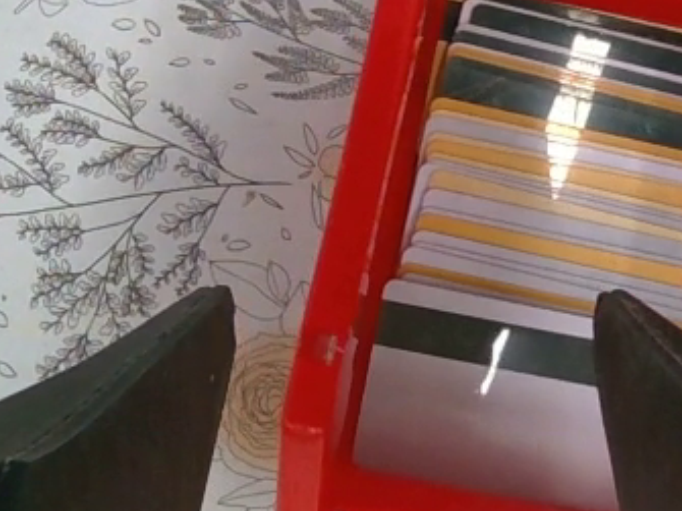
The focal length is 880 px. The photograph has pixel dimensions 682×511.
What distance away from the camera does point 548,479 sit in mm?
229

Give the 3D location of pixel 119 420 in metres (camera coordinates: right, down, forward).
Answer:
(-0.023, 0.018, 0.098)

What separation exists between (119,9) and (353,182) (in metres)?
0.13

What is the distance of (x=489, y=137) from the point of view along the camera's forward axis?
239 millimetres

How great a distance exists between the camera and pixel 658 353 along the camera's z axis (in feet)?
0.36

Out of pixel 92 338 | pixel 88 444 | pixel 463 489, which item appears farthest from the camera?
pixel 92 338

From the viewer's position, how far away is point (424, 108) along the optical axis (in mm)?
242

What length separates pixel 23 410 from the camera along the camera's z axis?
0.10 m

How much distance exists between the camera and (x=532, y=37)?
240 mm

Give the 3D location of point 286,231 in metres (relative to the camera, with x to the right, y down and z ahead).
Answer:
(-0.015, -0.007, 0.261)

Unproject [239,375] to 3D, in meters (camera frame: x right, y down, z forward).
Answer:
(-0.028, 0.034, 0.256)

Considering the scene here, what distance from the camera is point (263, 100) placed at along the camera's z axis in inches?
10.45

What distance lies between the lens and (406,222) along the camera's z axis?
242 mm

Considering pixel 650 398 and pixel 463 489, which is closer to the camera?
pixel 650 398

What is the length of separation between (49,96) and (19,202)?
0.03m

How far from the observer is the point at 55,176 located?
10.50 inches

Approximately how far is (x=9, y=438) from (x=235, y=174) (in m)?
0.18

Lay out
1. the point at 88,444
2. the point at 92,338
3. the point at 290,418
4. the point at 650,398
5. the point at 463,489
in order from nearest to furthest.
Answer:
the point at 88,444
the point at 650,398
the point at 290,418
the point at 463,489
the point at 92,338

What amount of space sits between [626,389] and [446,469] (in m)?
0.11

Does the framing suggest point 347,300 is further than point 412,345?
No

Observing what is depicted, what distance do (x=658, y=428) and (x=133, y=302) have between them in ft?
0.60

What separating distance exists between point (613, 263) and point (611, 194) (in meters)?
0.02
